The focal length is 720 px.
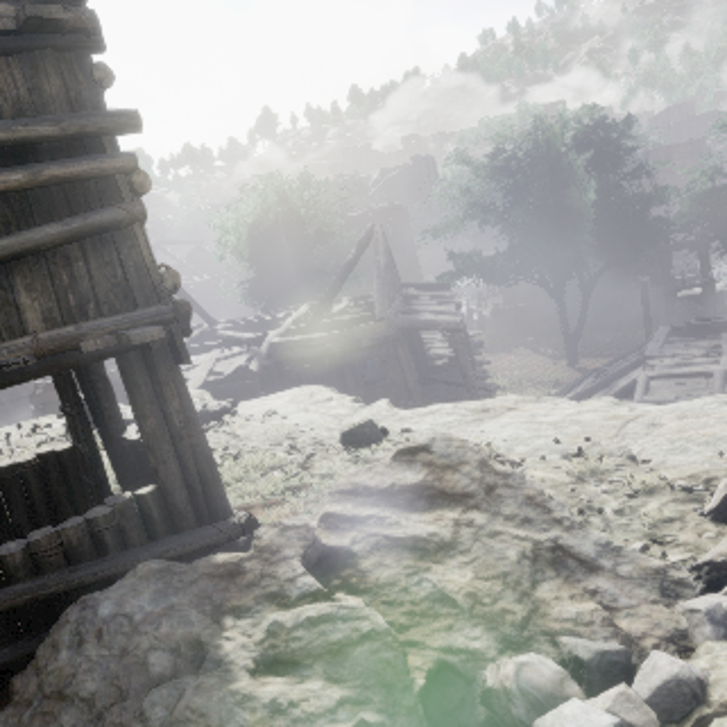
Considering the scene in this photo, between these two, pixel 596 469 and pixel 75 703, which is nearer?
pixel 75 703

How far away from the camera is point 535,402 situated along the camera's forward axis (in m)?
12.3

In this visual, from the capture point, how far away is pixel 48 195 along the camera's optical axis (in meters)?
6.89

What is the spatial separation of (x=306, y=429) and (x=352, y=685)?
8306mm

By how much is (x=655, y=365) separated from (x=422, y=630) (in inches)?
877

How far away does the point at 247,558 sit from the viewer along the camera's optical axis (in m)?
5.92

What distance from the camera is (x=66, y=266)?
22.9 ft

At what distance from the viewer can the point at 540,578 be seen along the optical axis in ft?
17.8

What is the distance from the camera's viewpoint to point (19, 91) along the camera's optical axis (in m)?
6.73

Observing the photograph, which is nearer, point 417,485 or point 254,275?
point 417,485

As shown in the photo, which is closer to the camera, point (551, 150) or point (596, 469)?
point (596, 469)

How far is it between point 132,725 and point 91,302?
3.98 m

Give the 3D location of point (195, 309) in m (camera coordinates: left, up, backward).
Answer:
(7.76, 2.39, -33.32)

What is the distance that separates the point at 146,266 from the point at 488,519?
4.21m

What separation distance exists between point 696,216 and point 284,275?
21.9 meters

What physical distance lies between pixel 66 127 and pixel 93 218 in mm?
835

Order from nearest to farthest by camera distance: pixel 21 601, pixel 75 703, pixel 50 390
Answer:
1. pixel 75 703
2. pixel 21 601
3. pixel 50 390

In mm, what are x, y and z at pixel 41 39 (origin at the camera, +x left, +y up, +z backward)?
(2972, 2955, -6792)

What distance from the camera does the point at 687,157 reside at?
7475cm

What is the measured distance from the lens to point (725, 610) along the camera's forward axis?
493 centimetres

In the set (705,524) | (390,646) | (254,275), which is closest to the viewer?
(390,646)

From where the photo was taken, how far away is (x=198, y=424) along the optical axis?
25.9ft

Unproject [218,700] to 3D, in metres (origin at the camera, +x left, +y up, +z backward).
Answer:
(0.99, -2.30, -4.74)
